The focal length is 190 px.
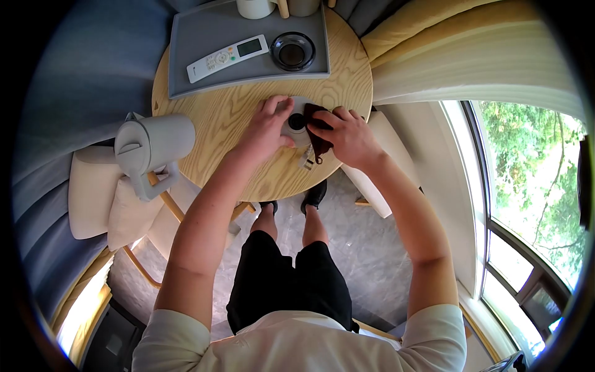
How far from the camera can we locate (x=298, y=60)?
359mm

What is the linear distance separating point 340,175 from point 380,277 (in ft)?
3.971

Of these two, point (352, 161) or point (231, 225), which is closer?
point (352, 161)

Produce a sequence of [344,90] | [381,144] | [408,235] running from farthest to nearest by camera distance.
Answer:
[381,144], [344,90], [408,235]

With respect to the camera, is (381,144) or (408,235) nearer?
(408,235)

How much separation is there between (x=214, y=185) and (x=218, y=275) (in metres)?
1.627

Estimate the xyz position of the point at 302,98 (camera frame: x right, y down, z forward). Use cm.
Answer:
(0.0, -18.9, 39.2)

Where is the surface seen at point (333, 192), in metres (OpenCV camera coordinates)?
(0.205, 0.054, 1.276)

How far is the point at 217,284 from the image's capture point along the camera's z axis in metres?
1.568

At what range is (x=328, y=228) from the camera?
136.2 cm

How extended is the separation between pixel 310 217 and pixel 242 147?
0.828 meters

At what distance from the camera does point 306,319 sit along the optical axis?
1.095 feet

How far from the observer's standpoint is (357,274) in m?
1.573

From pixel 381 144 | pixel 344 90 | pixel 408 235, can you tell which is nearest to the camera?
pixel 408 235

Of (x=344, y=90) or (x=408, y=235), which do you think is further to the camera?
(x=344, y=90)

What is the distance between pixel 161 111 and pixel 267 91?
0.958 ft

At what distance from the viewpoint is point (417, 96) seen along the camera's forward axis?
0.453m

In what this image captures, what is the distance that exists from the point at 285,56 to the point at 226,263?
156.5 cm

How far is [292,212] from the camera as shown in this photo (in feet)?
4.291

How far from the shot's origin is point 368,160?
0.337m

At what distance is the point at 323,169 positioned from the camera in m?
0.477

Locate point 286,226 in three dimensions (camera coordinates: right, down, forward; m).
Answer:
(-0.120, 0.305, 1.347)

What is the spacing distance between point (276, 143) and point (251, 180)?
0.144 metres
